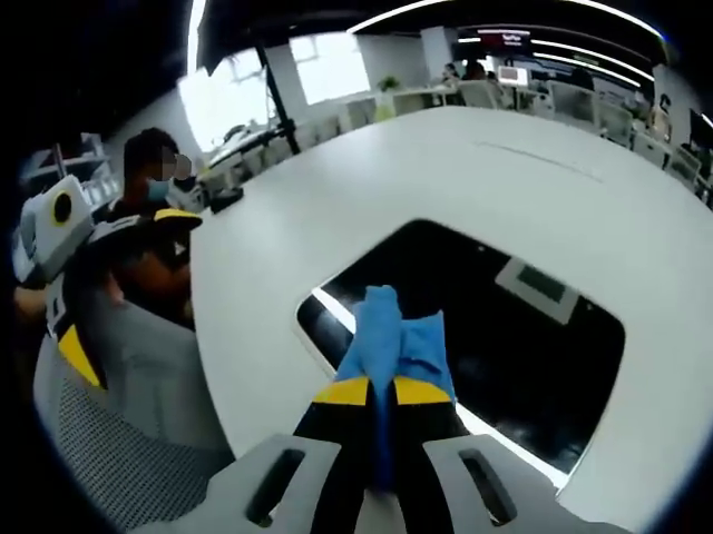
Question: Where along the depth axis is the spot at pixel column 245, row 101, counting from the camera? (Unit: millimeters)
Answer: 2860 millimeters

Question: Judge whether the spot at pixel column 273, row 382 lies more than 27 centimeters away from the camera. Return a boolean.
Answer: false

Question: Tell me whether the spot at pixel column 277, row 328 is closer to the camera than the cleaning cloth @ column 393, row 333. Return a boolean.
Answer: false

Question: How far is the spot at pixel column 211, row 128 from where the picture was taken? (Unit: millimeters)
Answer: 2804 millimeters

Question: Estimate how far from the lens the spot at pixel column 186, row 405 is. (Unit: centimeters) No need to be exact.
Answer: 13 centimeters

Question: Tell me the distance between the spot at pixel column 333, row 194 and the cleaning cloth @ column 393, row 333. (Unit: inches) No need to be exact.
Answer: 11 inches

